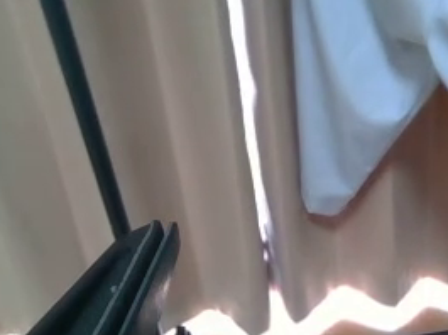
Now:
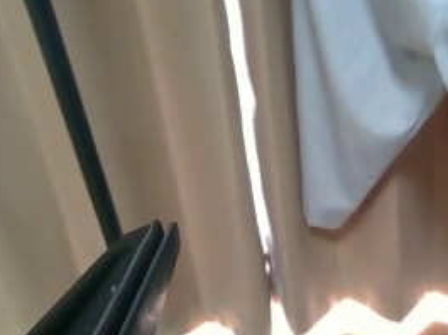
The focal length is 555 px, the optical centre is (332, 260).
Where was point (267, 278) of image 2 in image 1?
[266, 266]
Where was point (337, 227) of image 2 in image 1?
[335, 214]
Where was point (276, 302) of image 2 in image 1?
[274, 289]
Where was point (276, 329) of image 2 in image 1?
[275, 315]
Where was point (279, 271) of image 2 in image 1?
[278, 259]
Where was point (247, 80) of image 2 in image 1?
[248, 67]
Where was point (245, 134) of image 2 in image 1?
[246, 121]
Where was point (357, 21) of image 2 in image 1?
[354, 12]
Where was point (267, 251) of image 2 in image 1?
[266, 239]
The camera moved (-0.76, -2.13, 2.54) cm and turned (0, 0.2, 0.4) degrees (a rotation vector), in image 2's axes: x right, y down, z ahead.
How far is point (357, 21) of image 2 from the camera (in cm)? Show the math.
Match in image 1: (354, 12)
Lens distortion: small
With the camera's turn undone = (354, 12) rotated by (0, -0.2, -0.4) degrees = (350, 12)
Disparity in y = 12 − 21 = -9 px, too small to triangulate
Depth by eye ≈ 63.8 cm
